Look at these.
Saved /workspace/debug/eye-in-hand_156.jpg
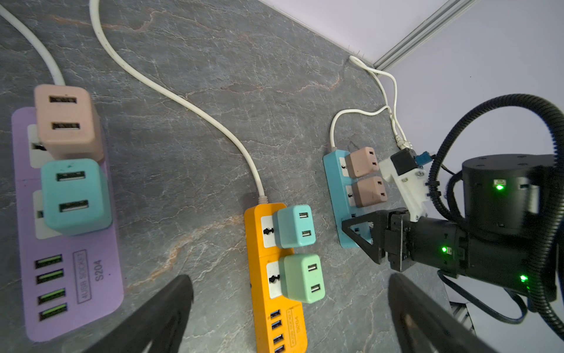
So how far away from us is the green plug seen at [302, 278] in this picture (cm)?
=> 19.7
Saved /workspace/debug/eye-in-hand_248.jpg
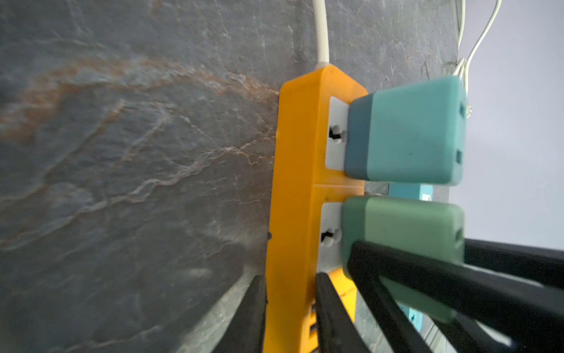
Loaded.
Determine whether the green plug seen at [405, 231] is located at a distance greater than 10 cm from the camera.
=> no
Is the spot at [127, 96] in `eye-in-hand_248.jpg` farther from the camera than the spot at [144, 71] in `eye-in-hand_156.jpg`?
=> no
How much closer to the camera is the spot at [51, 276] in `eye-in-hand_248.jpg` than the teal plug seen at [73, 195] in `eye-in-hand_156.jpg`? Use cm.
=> 6.1
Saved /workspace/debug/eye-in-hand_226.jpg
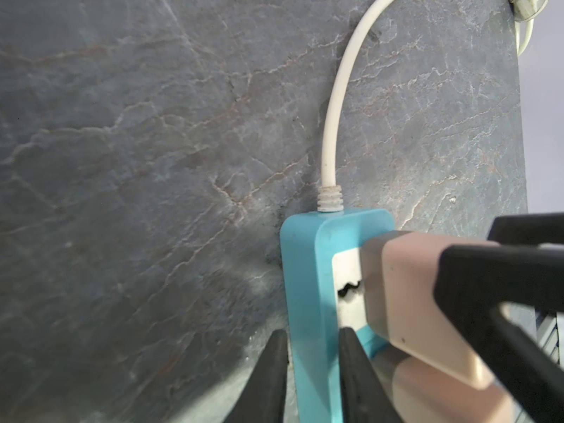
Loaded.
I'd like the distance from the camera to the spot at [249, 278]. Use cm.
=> 11.3
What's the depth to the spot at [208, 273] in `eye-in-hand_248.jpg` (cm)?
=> 9.2
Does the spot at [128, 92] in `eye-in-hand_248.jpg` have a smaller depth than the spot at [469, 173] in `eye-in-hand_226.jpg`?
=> yes
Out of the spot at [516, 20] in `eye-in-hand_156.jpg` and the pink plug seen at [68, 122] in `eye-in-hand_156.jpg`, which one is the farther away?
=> spot at [516, 20] in `eye-in-hand_156.jpg`
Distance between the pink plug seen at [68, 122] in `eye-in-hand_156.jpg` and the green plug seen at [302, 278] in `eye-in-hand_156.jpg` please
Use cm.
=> 21.6
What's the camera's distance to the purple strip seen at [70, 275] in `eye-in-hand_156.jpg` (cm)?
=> 14.2
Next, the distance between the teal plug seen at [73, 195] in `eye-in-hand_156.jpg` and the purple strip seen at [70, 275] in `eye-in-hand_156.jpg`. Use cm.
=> 6.3
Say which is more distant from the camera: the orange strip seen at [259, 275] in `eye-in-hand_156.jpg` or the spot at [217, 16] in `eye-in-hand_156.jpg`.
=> spot at [217, 16] in `eye-in-hand_156.jpg`
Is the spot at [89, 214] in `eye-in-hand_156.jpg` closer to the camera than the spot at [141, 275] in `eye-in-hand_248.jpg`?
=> no
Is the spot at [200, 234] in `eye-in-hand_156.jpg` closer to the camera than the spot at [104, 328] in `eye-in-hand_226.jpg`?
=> no
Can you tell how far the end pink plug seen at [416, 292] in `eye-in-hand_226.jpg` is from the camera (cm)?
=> 7.8
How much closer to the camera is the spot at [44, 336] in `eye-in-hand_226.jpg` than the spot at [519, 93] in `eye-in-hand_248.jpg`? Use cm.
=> 34.6
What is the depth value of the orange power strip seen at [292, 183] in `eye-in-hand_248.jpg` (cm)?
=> 10.2
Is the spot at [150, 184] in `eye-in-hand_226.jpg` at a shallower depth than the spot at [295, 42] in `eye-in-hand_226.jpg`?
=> yes
